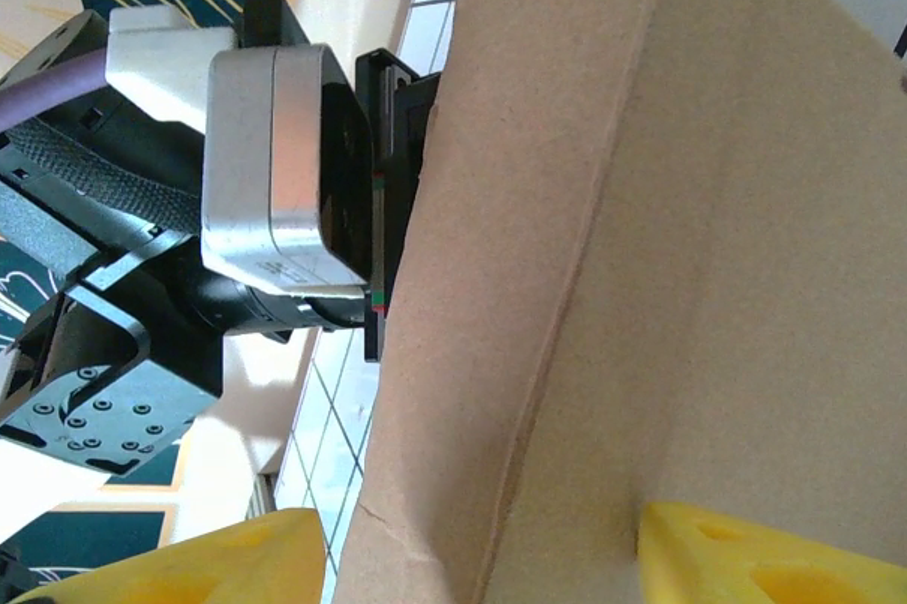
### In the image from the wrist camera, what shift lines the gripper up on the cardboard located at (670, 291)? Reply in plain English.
I'd say 1.1 inches right and 1.4 inches up.

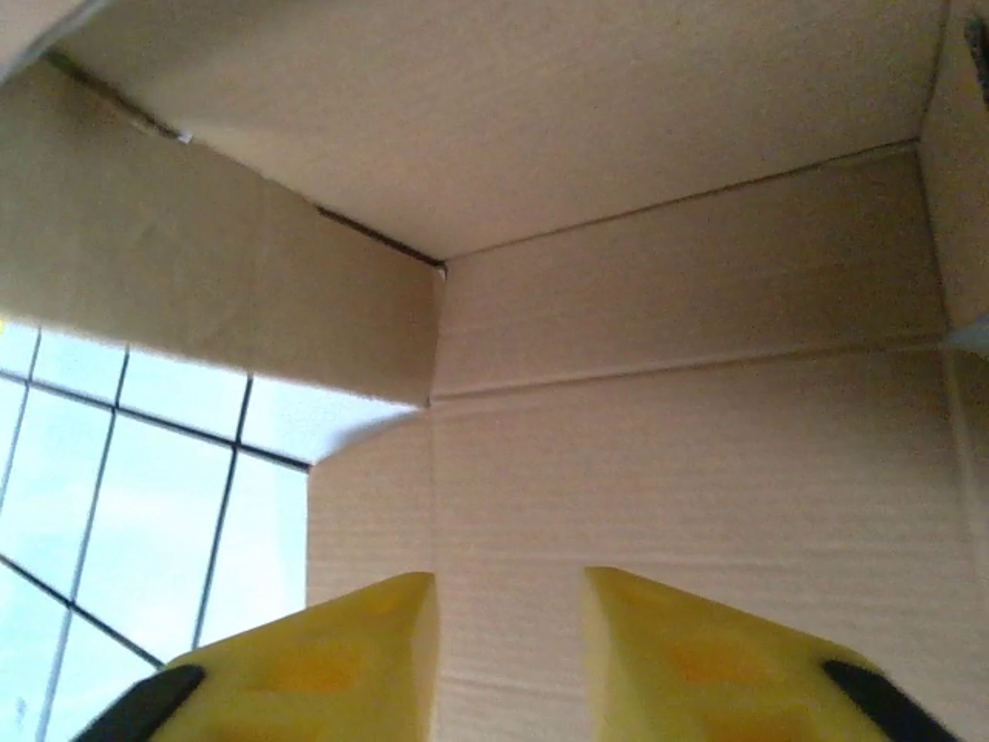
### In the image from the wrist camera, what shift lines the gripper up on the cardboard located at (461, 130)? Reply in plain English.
I'd say 0.4 inches left and 2.4 inches up.

